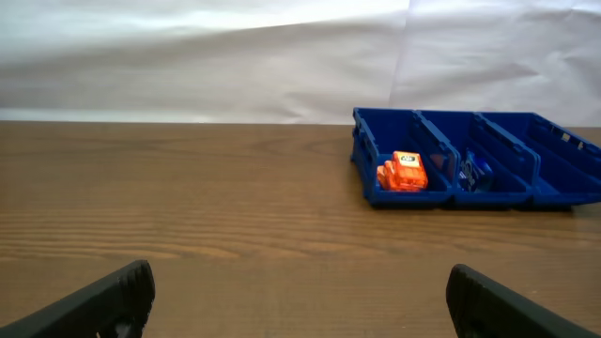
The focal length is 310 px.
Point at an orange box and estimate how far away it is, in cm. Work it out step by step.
Position in the image: (411, 177)
Edges: (396, 173), (422, 167)
Size in pixels = sqrt((422 - 396)^2 + (173 - 167)^2) = 27 px
Real size: about 3.6 cm
Depth = focal length * real size / size in pixels = 310 * 3.6 / 27 = 41.3 cm
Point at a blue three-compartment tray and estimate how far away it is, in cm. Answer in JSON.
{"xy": [566, 164], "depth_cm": 41.6}
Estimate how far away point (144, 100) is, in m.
0.590
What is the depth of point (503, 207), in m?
0.405
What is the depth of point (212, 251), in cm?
32.8
